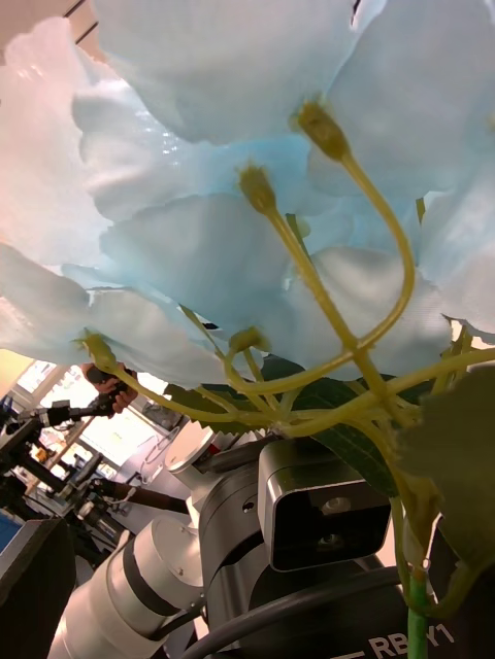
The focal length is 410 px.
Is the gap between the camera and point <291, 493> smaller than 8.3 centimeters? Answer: no
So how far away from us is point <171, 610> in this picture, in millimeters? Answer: Approximately 322 millimeters.
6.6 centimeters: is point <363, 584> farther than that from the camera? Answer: yes
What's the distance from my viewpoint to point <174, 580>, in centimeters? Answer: The depth is 31.7 centimeters.
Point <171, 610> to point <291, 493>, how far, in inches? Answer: Just about 10.3 inches.
